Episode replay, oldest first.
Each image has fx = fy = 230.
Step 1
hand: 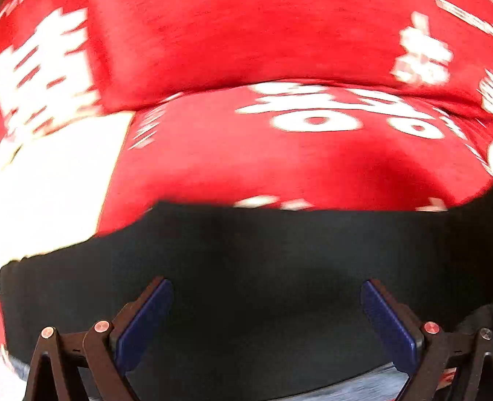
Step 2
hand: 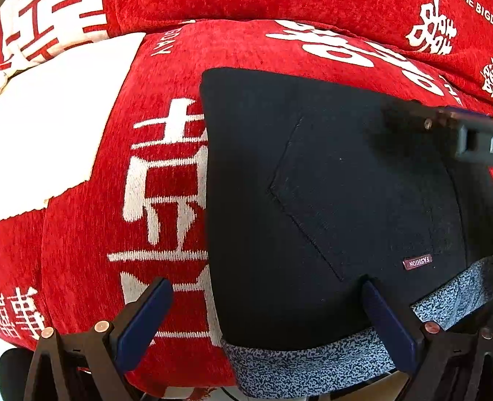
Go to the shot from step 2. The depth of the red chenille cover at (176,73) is twenty-two centimetres.
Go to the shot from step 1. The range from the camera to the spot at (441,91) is thirty-three centimetres.
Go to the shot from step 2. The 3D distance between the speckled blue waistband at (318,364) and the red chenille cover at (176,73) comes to twenty-nine centimetres.
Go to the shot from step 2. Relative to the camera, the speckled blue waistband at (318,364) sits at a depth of eight centimetres.
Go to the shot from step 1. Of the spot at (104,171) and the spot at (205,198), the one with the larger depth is the spot at (104,171).
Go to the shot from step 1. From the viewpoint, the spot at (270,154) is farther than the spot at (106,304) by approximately eleven centimetres.
